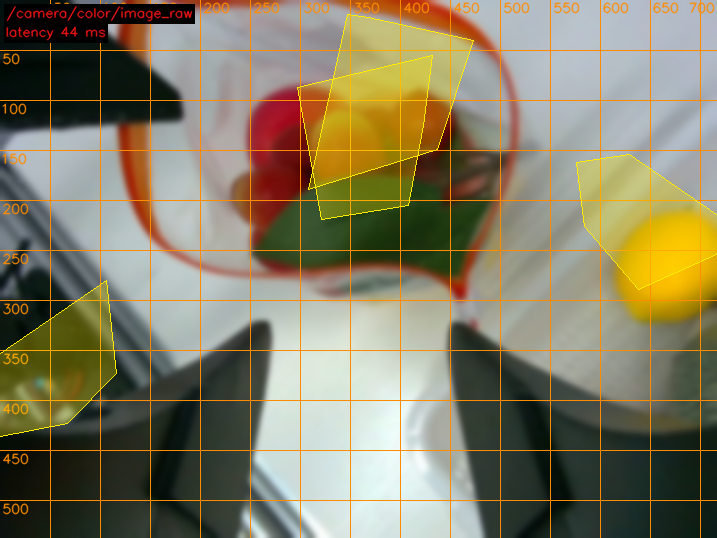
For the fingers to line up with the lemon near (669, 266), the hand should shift 21.5 centimetres right.
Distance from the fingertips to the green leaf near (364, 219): 4.5 centimetres.
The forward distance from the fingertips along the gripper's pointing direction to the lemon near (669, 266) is 11.6 centimetres.
